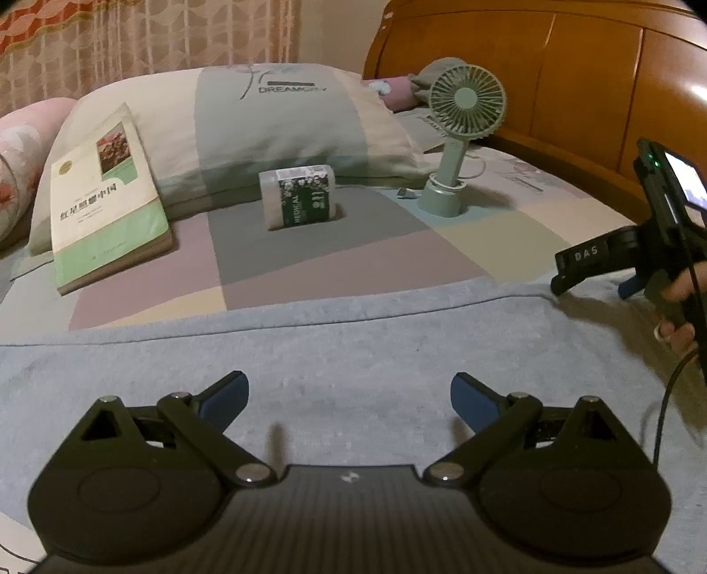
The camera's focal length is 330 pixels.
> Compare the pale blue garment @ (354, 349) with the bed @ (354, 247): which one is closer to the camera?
The pale blue garment.
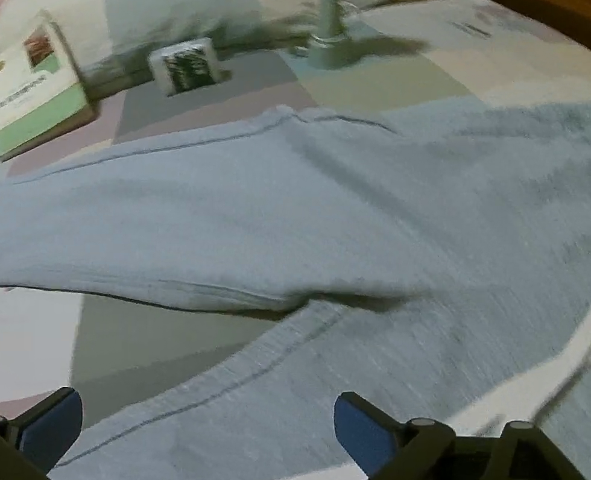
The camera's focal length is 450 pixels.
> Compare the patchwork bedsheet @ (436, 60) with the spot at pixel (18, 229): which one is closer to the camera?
The spot at pixel (18, 229).
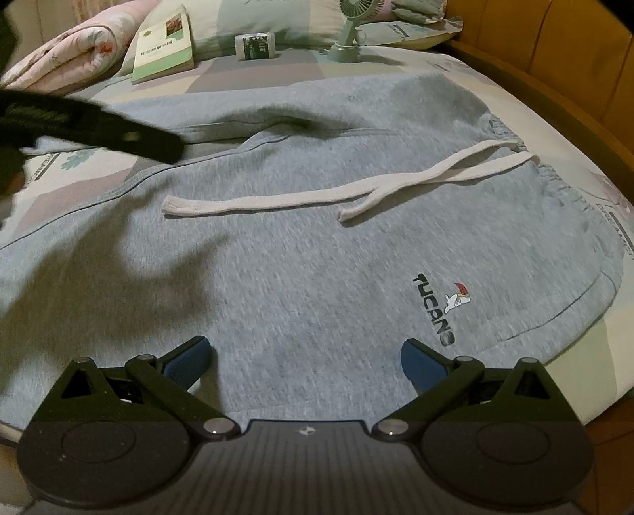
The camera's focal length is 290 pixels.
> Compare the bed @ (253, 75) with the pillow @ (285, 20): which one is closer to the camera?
The bed.
